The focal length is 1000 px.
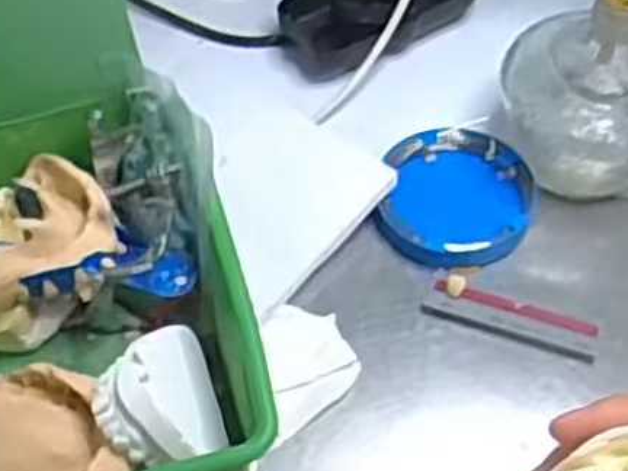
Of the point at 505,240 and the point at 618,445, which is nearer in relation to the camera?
the point at 618,445

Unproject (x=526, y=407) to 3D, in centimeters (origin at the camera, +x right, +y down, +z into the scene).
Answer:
(9.3, 7.5, 42.6)

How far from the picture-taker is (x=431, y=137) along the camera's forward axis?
20.20 inches

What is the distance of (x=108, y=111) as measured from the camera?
44.9 cm

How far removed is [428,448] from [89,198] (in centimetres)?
18.0

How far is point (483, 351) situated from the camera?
1.471ft

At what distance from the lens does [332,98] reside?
0.530 m

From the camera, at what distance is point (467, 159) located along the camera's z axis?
506mm

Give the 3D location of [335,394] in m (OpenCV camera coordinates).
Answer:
(0.009, 0.071, 0.439)

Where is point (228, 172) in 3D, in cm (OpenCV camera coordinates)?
(-4.1, -3.0, 50.3)

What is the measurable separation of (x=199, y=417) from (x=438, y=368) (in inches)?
4.39

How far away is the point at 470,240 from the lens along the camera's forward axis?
1.604ft

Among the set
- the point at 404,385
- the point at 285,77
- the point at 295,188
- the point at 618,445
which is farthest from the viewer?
the point at 285,77

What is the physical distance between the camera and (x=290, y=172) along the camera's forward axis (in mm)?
497

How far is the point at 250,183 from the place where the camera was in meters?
0.497

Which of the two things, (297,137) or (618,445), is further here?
(297,137)

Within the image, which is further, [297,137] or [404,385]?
[297,137]

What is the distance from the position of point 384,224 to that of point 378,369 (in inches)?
2.97

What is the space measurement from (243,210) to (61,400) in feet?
0.428

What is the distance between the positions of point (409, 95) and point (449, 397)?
18.3 centimetres

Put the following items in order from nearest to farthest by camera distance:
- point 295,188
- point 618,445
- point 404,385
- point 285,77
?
1. point 618,445
2. point 404,385
3. point 295,188
4. point 285,77

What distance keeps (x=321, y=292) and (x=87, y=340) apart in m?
0.108

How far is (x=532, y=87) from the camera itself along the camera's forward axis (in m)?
0.475
